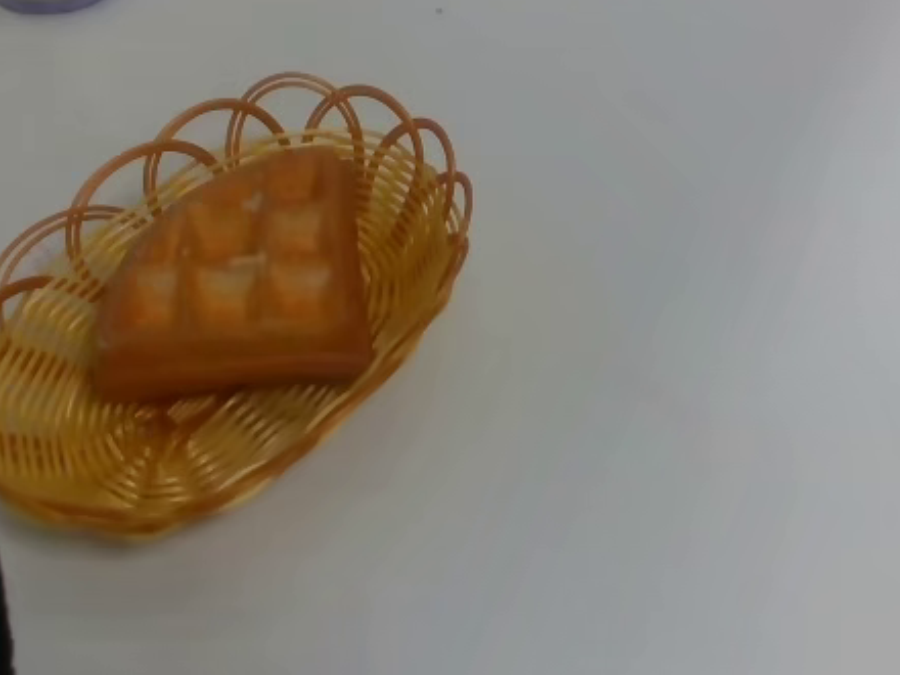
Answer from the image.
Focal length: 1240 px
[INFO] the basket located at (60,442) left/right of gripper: left
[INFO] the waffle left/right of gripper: left
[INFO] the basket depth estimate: 37.8 cm
